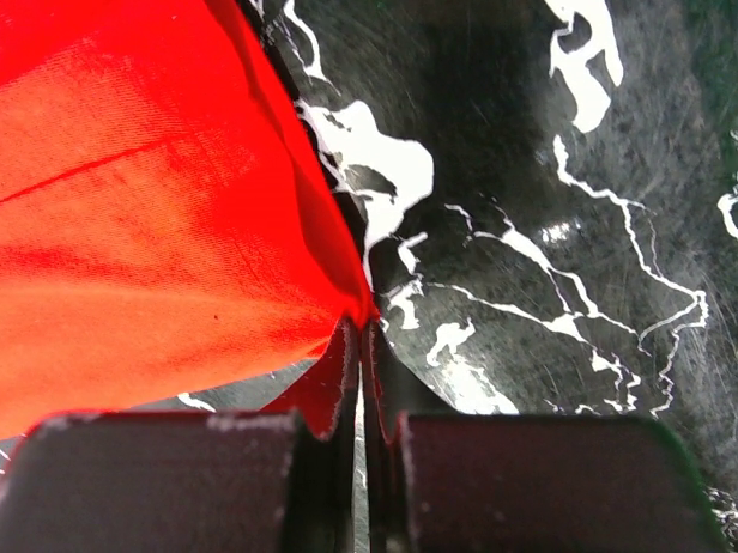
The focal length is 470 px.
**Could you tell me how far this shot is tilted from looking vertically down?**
Approximately 37°

